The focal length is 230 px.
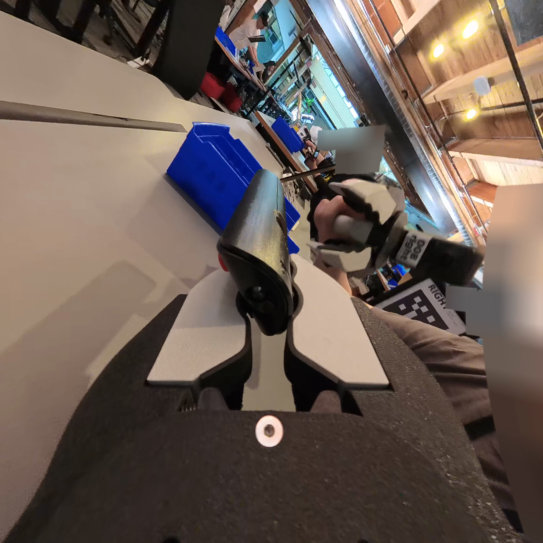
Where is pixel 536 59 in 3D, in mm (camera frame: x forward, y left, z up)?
(2351, -2733, 2190)

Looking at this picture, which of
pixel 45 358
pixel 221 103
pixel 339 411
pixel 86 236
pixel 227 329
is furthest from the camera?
pixel 221 103

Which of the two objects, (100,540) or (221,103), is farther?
(221,103)

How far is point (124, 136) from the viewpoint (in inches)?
14.83

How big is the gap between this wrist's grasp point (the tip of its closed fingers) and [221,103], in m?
5.69

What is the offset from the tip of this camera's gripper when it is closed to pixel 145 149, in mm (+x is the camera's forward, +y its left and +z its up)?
(258, 222, 207)

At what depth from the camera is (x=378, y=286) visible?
383.4 centimetres

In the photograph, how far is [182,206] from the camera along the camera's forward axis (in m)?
0.40

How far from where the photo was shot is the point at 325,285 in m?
0.10

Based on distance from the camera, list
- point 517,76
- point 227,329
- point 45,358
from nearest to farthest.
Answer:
point 227,329
point 45,358
point 517,76

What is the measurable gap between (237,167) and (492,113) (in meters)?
5.50

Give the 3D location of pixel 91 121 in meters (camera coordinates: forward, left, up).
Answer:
(0.336, 0.266, 0.221)

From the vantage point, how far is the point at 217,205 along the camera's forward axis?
1.412 feet

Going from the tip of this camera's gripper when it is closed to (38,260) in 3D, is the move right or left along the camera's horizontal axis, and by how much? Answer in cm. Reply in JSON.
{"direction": "left", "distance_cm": 19.5}

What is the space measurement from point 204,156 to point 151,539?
0.43 metres

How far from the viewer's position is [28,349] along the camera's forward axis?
159 mm

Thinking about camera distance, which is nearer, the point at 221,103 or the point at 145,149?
the point at 145,149

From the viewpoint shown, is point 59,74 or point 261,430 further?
point 59,74

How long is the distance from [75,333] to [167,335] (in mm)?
168

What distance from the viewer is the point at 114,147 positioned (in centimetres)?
34.3

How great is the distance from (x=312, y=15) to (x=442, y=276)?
24.091 ft

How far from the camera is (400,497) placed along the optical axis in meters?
0.04

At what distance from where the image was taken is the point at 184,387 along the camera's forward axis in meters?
0.06

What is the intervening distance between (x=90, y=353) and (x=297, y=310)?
0.19 m

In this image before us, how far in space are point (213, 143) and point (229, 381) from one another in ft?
1.90

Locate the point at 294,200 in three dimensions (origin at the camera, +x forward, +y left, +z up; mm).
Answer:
(1163, -118, 363)

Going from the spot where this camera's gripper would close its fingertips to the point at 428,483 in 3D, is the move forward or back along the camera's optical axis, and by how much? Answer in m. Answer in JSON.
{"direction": "back", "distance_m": 0.102}
